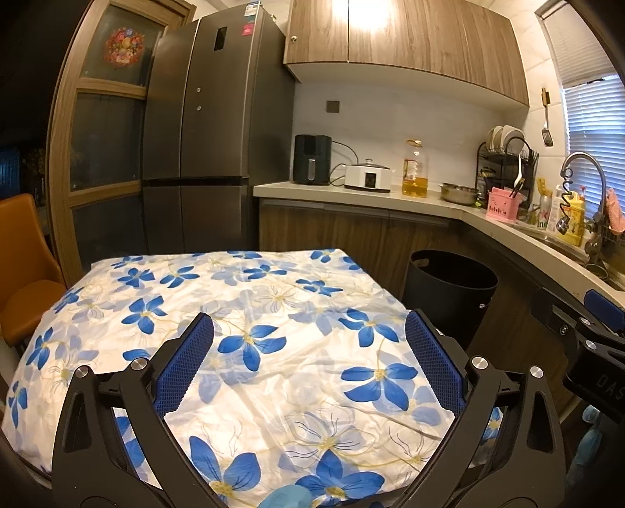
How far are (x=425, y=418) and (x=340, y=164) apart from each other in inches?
56.36

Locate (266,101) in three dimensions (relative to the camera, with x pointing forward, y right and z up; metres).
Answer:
(1.037, -0.219, 0.753)

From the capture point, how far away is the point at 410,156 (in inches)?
47.78

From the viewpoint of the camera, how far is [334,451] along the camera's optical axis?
18.4 cm

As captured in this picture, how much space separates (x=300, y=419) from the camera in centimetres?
21.7

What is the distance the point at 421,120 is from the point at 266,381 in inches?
65.15

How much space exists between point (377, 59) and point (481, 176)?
101.8 centimetres

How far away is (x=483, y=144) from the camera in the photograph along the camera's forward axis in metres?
1.194

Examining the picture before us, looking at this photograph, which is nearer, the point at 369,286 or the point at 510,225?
the point at 369,286

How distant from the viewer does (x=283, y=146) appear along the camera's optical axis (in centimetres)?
139.6

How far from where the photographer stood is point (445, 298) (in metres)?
0.389

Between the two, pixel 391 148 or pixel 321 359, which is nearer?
pixel 321 359

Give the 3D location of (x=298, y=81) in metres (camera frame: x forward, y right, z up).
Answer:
(1.355, -0.078, 1.156)

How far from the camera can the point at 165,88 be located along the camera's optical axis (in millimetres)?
890

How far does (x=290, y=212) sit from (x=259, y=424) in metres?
0.973

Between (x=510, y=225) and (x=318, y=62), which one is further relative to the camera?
(x=318, y=62)

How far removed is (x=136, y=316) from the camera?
316 mm
